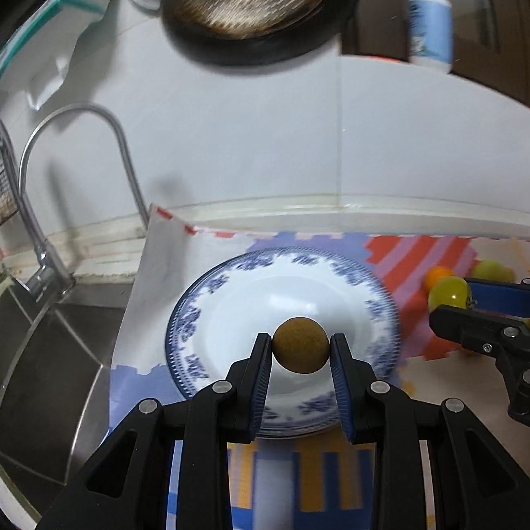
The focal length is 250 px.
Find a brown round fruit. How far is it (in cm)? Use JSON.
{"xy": [300, 345], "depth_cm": 11.4}
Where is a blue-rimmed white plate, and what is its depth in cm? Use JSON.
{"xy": [222, 310], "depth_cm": 24.4}
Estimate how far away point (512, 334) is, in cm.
7.8
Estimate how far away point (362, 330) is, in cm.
21.8
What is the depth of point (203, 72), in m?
0.205
